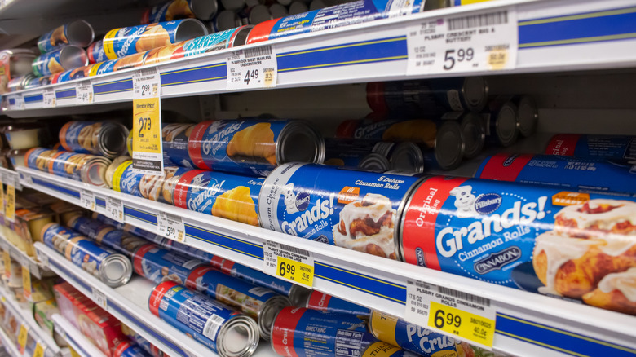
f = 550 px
Can you estimate how wide the biscuit can at (x=335, y=205) actually is? Answer in a sentence.

The biscuit can at (x=335, y=205) measures 2.8 inches across.

How long is it, the can lid at (x=449, y=145)? Answer in a sentence.

In real life, the can lid at (x=449, y=145) is about 2.3 inches long.

Where along the depth axis is the can lid at (x=449, y=145), counting from the camera? Answer in a sentence.

The can lid at (x=449, y=145) sits 26.5 inches from the camera.

